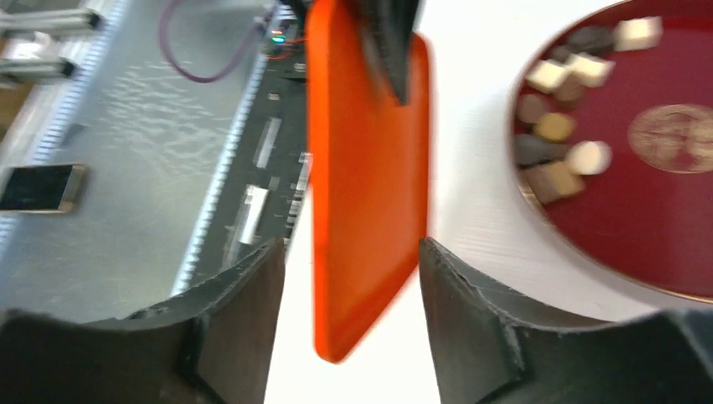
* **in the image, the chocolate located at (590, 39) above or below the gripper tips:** above
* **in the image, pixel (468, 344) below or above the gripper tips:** below
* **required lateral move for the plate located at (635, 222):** right
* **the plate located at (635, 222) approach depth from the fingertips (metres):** 0.11
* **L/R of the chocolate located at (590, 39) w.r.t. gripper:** right
